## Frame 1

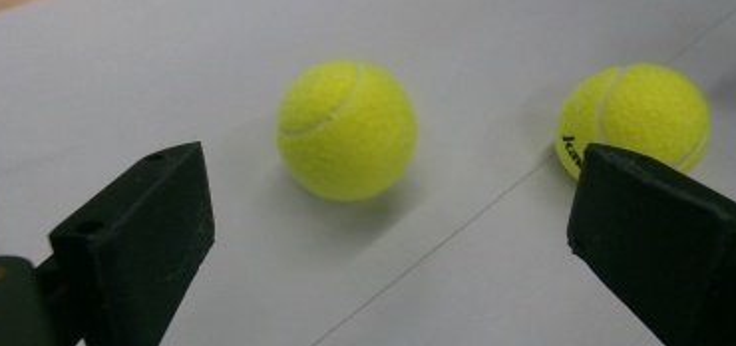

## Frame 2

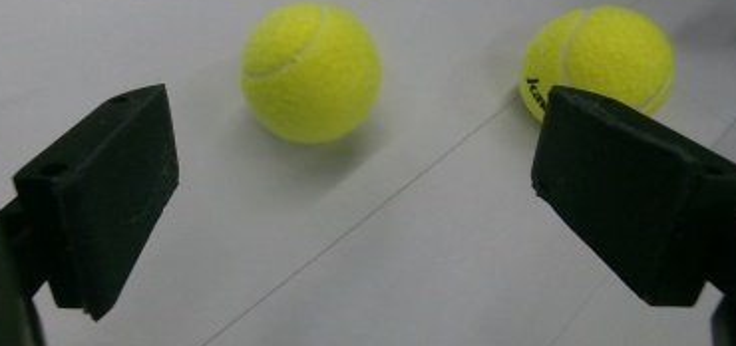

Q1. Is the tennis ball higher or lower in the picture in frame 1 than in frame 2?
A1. Lower

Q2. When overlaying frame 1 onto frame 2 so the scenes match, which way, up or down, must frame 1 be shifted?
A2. Up

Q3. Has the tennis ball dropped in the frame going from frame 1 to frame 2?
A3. No

